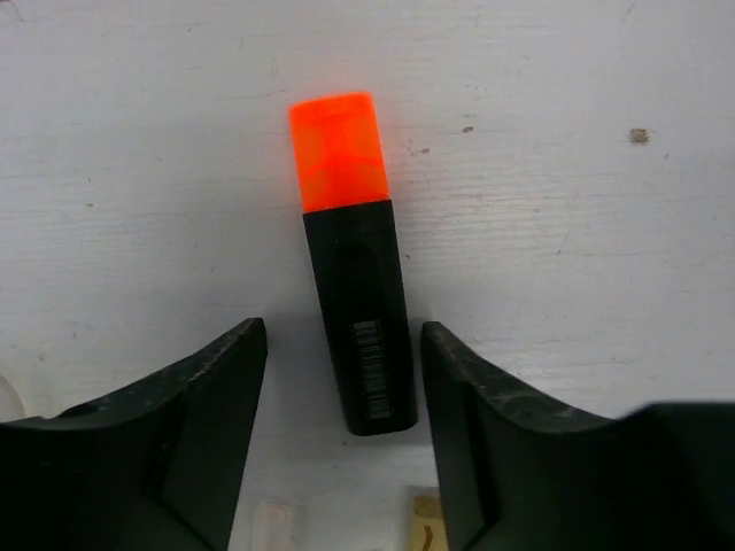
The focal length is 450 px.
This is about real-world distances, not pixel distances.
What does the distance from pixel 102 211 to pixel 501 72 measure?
138 millimetres

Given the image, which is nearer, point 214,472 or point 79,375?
point 214,472

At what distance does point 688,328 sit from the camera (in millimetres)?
151

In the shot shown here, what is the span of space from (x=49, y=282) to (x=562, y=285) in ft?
0.565

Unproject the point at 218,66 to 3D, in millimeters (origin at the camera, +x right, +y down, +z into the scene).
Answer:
(-45, -69, 143)

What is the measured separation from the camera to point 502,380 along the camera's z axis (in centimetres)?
9.3

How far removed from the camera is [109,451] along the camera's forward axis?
0.194 feet

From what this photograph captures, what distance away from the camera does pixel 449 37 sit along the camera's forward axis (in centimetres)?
14.2

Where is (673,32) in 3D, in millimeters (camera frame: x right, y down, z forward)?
(100, -78, 141)

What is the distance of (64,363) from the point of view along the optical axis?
15.4 cm

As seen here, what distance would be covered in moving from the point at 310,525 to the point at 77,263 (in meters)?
0.121

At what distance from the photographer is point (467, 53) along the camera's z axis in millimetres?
142

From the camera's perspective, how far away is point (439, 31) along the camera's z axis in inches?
5.58

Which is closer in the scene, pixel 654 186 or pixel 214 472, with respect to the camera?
pixel 214 472

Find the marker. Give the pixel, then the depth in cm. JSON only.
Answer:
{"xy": [355, 286], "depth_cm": 13.5}

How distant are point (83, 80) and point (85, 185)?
1.31 inches

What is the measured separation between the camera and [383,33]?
0.142 meters

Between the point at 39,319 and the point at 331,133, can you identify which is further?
the point at 39,319
